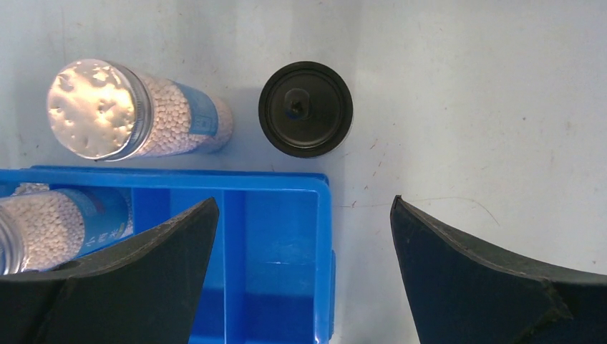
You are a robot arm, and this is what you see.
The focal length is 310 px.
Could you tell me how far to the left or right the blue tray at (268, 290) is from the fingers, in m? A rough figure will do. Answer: left: 0.04 m
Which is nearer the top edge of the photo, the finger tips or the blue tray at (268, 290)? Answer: the finger tips
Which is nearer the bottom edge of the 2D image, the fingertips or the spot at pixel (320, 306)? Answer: the spot at pixel (320, 306)
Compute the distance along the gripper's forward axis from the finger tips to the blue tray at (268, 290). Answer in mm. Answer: about 25 mm
